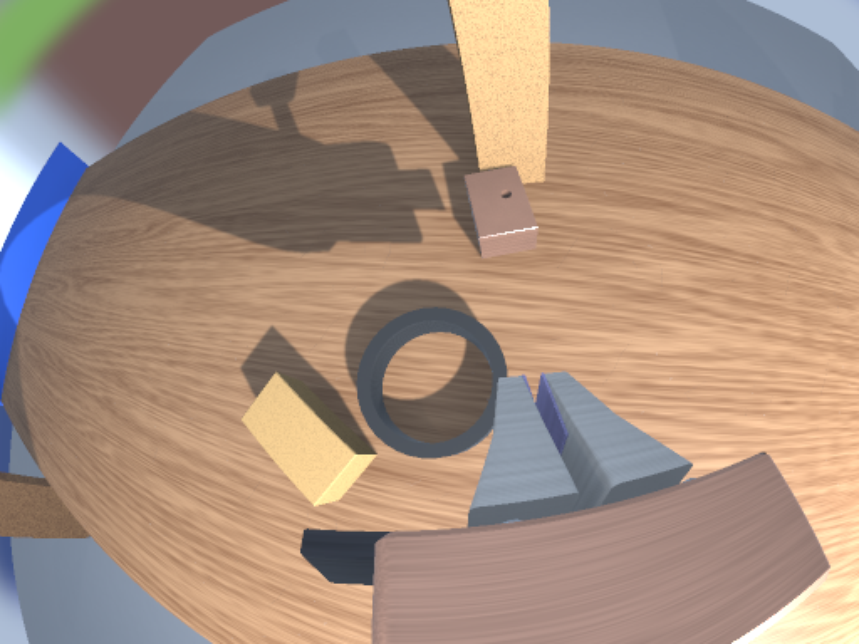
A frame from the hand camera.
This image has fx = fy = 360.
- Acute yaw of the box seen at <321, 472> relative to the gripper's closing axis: 43°
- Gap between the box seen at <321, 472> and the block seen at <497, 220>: 15.5 centimeters
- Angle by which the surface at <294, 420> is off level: 0°
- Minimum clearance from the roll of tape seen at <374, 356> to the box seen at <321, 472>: 1.4 centimeters
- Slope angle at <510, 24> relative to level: 90°
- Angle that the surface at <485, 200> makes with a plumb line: 90°
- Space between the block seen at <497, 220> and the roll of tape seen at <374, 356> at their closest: 5.2 centimeters
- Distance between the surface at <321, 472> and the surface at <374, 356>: 8.0 centimeters
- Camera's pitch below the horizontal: 67°
